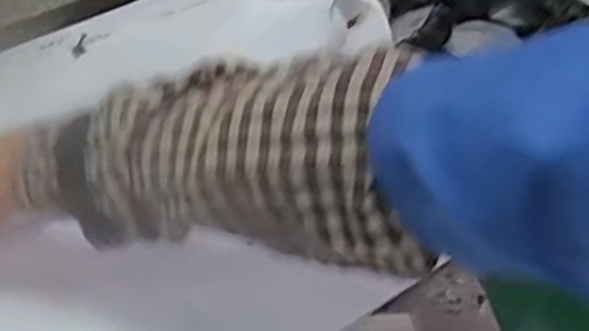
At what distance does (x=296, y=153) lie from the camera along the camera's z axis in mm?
343

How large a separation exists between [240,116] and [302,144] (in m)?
0.043

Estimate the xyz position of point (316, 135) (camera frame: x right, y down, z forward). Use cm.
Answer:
(0.9, -1.4, 34.2)

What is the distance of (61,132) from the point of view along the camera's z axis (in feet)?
1.422

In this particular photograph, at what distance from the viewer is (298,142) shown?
1.128 feet

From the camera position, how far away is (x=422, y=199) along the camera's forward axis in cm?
30.8

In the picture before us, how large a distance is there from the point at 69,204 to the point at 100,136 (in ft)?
0.183

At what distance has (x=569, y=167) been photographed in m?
0.262

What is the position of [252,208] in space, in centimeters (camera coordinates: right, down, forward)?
(-2.1, 2.1, 36.4)

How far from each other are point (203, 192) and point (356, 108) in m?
0.087

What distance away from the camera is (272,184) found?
13.81 inches

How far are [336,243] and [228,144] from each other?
0.070m

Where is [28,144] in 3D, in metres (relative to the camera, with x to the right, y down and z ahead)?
(-0.163, -0.013, 0.439)

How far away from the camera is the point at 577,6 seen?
1469mm

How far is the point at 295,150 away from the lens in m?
0.344

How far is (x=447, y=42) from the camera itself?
163.5 centimetres
